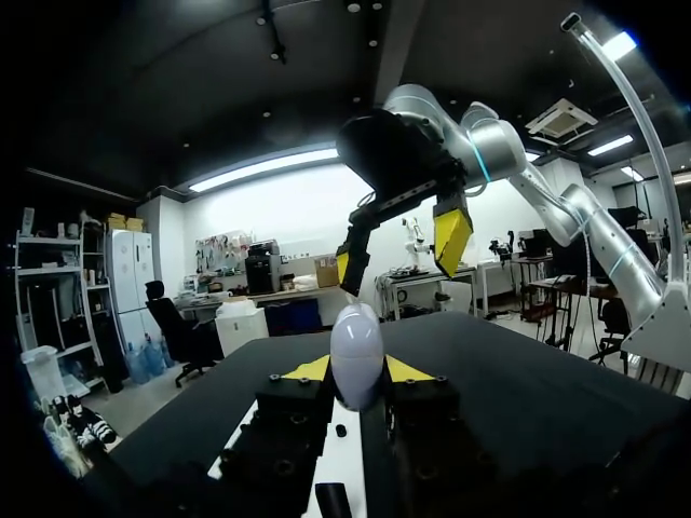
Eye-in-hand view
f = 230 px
Quick one: depth of the case at (356, 348) (m)? Reply in plain English. About 0.09 meters.
Depth of the surface at (422, 139) from the viewer (m)? Reply in plain English. Roughly 0.20 meters.
Which one is more in the foreground, the surface at (327, 91) or the surface at (218, 266)? Reply in plain English. I'd say the surface at (327, 91).
What's the depth of the surface at (239, 344) in this frame (m)? Reply in plain English. The depth is 1.91 meters.
Given 5 meters, is the surface at (198, 317) nearer the camera than that? Yes
So how far away from us is the surface at (189, 375) in this picture (m)? Reply in plain English. Depth: 1.83 meters.
